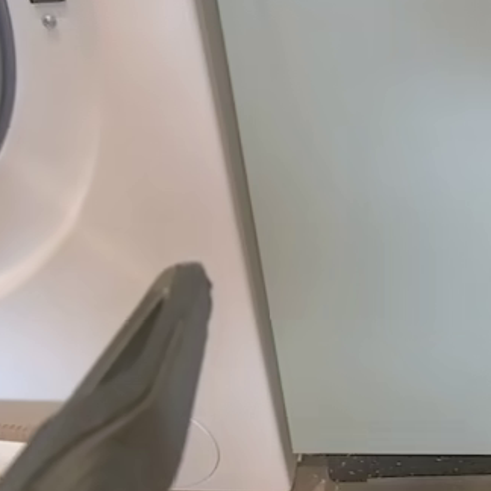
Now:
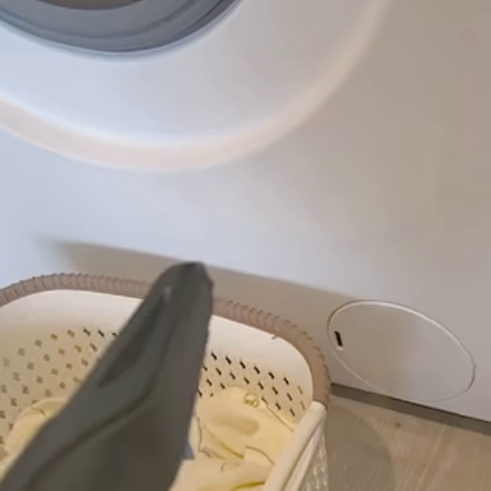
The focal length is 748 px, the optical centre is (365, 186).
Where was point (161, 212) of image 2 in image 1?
out of view
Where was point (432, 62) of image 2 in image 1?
[135, 209]
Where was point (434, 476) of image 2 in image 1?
out of view
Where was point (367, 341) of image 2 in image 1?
hidden
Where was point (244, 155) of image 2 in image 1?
out of view
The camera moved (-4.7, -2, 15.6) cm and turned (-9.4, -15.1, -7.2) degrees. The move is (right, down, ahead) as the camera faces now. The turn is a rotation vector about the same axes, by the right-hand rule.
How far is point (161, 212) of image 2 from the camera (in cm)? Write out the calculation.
Match in image 1: out of view, so can't triangulate
Estimated depth: about 53.2 cm
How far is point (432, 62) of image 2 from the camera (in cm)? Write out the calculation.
Match in image 1: (135, 209)
Lens distortion: small
Corrected for the turn = (135, 209) rotated by (9.4, 15.1, 7.2) degrees = (344, 71)
Disparity in x = 344 - 432 = -88 px
Pixels from centre = 344 - 365 = -21 px
Depth = (focal length * move right - pixels from centre * move ahead) / disparity = (748 * (-4.7) - (-21) * 15.6) / (-88) = (-3515.6 - (-327.6)) / (-88) = -3188 / (-88) = 36.2 cm
